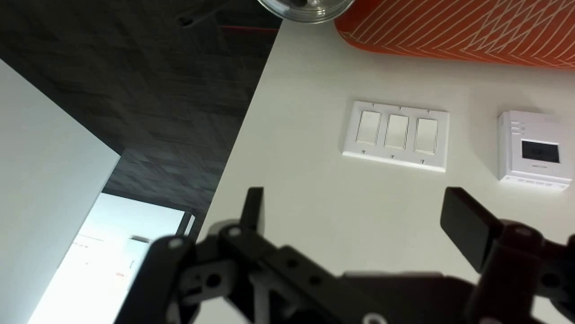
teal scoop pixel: No teal scoop in view
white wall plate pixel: x=408, y=158
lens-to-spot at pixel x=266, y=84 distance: 0.634m
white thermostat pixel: x=538, y=151
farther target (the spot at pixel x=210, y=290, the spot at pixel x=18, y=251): The spot at pixel x=18, y=251
